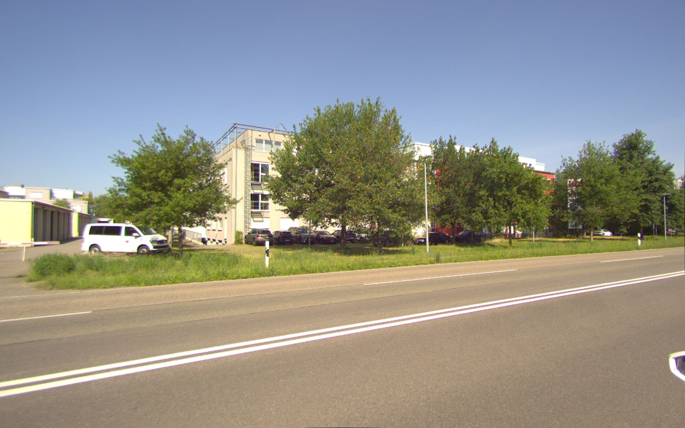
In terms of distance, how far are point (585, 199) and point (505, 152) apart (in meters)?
13.7

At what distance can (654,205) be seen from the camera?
47915 millimetres

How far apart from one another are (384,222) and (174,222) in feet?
42.4

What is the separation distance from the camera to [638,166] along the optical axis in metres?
45.7

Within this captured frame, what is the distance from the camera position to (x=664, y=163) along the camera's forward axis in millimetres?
45199

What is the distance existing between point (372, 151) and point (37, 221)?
34851 millimetres

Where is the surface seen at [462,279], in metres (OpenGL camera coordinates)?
(3.07, -1.58, -9.22)

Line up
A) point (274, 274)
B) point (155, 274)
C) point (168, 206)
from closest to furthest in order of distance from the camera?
point (155, 274)
point (274, 274)
point (168, 206)

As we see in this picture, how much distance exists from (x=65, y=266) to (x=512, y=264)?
50.2 feet

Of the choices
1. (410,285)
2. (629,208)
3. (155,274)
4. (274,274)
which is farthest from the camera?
(629,208)

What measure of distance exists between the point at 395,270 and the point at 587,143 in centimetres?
3984

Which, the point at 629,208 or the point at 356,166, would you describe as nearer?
the point at 356,166

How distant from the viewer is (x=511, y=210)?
1206 inches

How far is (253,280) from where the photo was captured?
9.58m

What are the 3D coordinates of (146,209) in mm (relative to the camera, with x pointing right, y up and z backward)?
(-8902, 313, -15766)

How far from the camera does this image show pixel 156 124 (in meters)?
17.5

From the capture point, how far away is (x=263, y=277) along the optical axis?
10.1 meters

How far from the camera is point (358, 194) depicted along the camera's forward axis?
21.4 metres

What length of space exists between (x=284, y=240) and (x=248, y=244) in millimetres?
5984

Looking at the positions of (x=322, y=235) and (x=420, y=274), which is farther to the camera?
(x=322, y=235)

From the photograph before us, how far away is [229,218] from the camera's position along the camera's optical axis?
40.1 m

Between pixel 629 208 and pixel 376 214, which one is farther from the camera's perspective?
pixel 629 208

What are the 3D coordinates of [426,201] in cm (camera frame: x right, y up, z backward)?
(503, 91, -2177)
